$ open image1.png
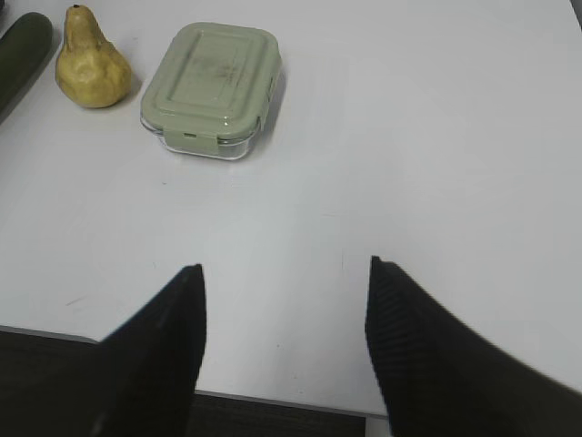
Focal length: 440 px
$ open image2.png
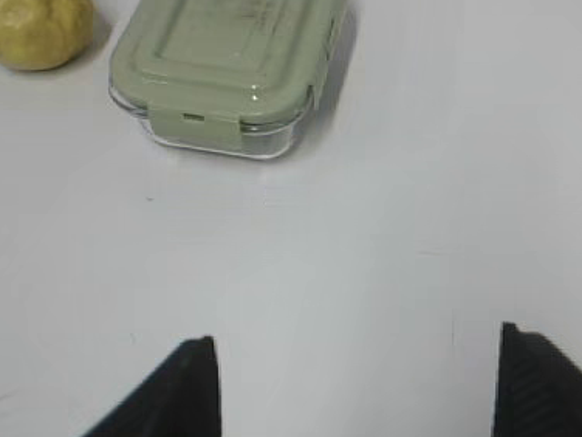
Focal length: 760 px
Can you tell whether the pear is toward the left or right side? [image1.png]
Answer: left
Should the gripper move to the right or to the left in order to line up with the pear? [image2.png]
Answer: left
